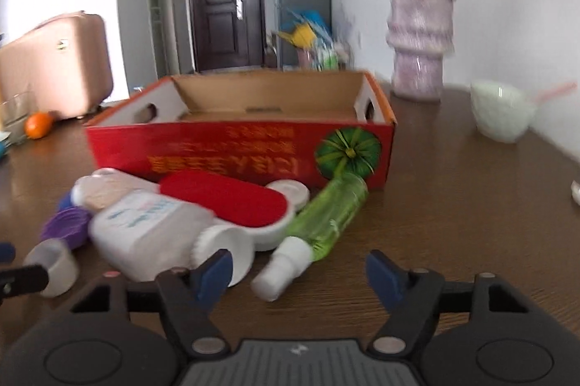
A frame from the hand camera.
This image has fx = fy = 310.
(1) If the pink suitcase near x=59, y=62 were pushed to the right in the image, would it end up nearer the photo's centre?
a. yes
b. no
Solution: a
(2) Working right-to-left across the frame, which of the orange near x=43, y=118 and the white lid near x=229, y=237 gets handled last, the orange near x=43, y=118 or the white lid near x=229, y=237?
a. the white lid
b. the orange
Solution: b
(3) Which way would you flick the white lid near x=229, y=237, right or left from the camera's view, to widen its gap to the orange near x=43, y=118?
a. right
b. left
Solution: a
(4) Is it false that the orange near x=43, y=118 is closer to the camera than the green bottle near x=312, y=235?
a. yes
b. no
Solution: a
